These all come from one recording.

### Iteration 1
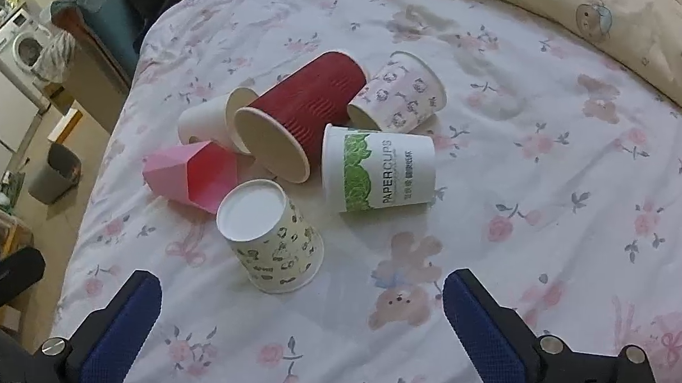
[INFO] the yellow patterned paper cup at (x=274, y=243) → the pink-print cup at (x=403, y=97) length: 15.9 cm
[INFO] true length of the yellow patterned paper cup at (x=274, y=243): 9.4 cm

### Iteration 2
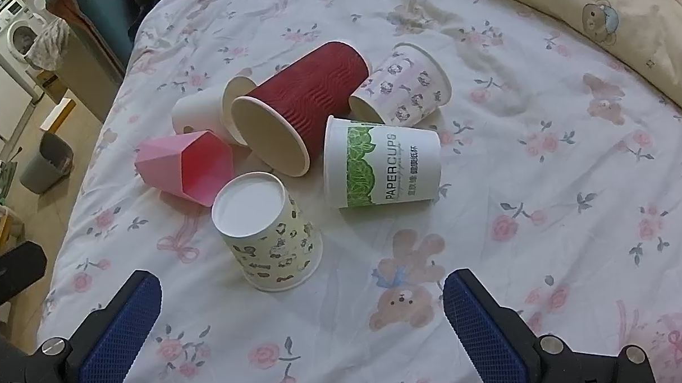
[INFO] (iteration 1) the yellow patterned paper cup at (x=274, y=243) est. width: 5.5 cm
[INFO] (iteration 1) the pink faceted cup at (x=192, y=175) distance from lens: 30.0 cm
